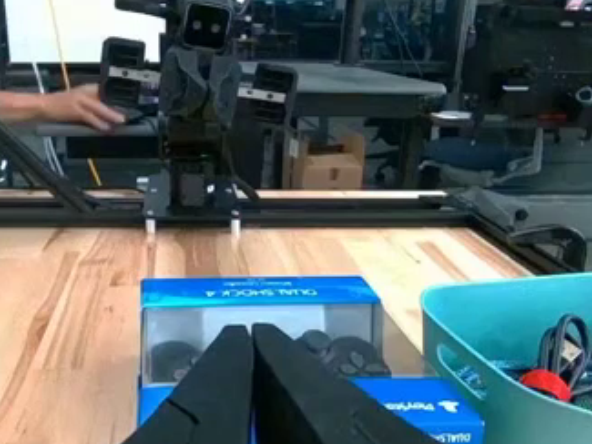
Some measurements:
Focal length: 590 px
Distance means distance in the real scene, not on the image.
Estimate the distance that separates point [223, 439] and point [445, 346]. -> approximately 13 inches
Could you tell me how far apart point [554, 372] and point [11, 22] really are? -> approximately 114 inches
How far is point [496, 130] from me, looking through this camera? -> approximately 104 inches
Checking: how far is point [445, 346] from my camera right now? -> approximately 14 inches
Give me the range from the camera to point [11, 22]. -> approximately 104 inches
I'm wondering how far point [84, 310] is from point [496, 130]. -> approximately 94 inches
